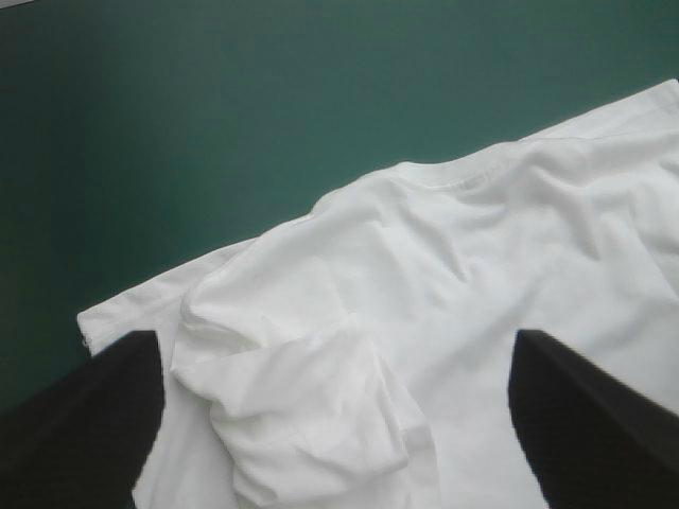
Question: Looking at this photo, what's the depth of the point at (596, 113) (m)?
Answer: 0.453

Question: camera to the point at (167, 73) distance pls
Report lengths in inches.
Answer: 17.5

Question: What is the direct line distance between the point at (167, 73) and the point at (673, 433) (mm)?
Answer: 445

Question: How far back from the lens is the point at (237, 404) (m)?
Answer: 0.334

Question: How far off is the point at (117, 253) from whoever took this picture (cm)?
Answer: 38.0

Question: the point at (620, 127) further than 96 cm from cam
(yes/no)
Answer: No.

